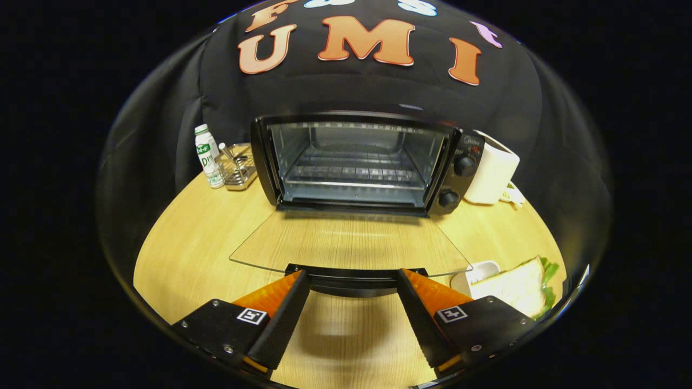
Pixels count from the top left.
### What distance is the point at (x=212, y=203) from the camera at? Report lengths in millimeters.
306 millimeters

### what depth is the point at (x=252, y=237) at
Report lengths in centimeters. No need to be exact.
25 centimeters

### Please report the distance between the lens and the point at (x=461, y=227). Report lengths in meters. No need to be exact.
0.29 meters

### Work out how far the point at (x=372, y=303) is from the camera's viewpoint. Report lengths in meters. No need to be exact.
0.19 meters

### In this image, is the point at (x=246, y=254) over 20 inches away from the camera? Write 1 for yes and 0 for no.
0

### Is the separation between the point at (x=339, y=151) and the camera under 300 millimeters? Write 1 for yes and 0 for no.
0

